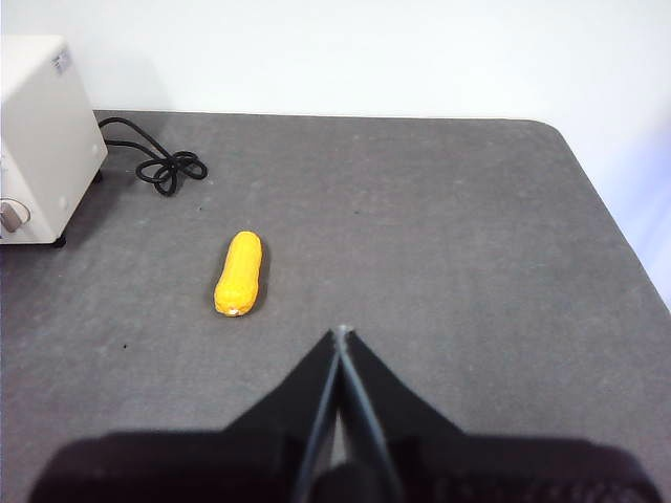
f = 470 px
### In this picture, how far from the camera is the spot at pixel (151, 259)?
59.6 cm.

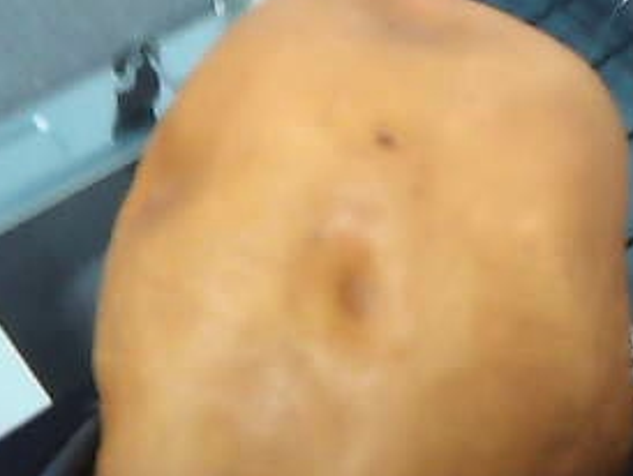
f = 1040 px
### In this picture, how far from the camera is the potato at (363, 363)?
8.8 cm.

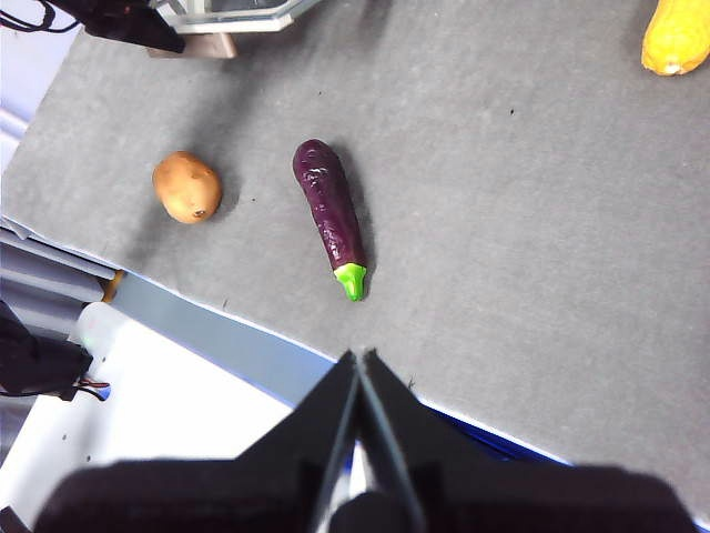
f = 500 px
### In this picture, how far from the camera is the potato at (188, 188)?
51.5 cm.

